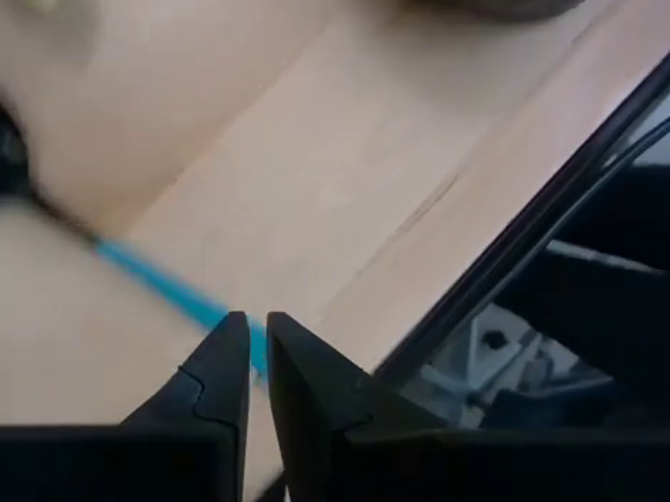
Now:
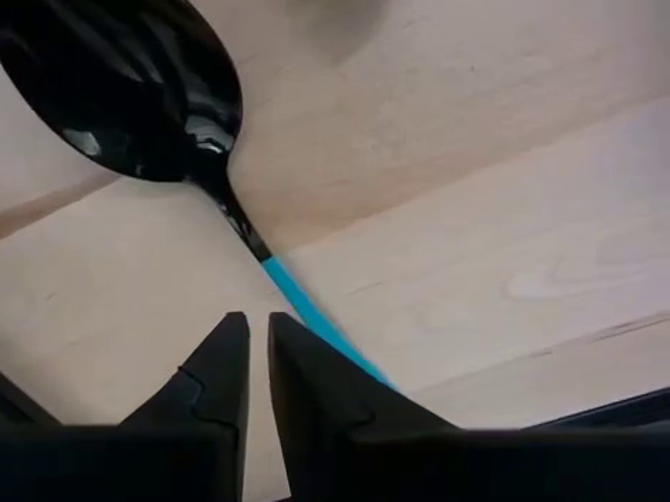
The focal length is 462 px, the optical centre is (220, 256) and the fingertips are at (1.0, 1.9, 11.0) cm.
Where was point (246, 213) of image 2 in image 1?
[70, 212]
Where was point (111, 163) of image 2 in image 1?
out of view
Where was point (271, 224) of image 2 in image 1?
[97, 214]
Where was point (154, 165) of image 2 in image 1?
out of view
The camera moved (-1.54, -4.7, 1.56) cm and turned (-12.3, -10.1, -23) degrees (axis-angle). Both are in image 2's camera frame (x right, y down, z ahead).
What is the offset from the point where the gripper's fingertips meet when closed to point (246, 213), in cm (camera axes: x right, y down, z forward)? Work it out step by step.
Match in image 1: (70, 212)
Lens distortion: small
With the camera's turn undone = (70, 212) rotated by (12.3, 10.1, 23) degrees = (198, 73)
Disparity in y = 73 − 213 = -140 px
Pixels from centre = 73 − 256 = -183 px
Depth = (focal length × move down − pixels from centre × move ahead) / disparity = (462 × (-4.7) − (-183) × 1.56) / (-140) = (-2171.4 − (-285.48)) / (-140) = -1885.92 / (-140) = 13.5 cm
Right of the camera = (x − centre x) × depth / focal length = (246 − 220) × 13.5 / 462 = 0.8 cm
Down from the camera = (y − centre y) × depth / focal length = (213 − 256) × 13.5 / 462 = -1.3 cm
From the fingertips = (right, down, depth) − fingertips = (0.8, -1.3, 13.5) − (1.0, 1.9, 11.0) = (-0.2, -3.2, 2.5) cm
If I closed now, would that point be between the fingertips? no
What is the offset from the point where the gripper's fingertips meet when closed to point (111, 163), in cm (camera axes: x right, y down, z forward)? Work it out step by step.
Match in image 1: out of view, so can't triangulate
Depth ≈ 11.4 cm
Right of the camera = (x − centre x) × depth / focal length = (111 − 220) × 11.4 / 462 = -2.7 cm
Down from the camera = (y − centre y) × depth / focal length = (163 − 256) × 11.4 / 462 = -2.3 cm
From the fingertips = (right, down, depth) − fingertips = (-2.7, -2.3, 11.4) − (1.0, 1.9, 11.0) = (-3.7, -4.2, 0.4) cm
If I closed now, would that point be between the fingertips? no
